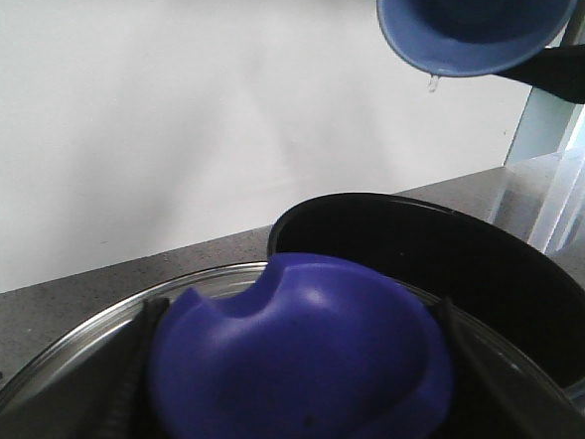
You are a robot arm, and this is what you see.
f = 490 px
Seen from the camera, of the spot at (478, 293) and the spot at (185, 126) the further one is the spot at (185, 126).
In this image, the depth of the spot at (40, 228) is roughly 16 inches.
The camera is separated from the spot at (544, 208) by 27 inches.
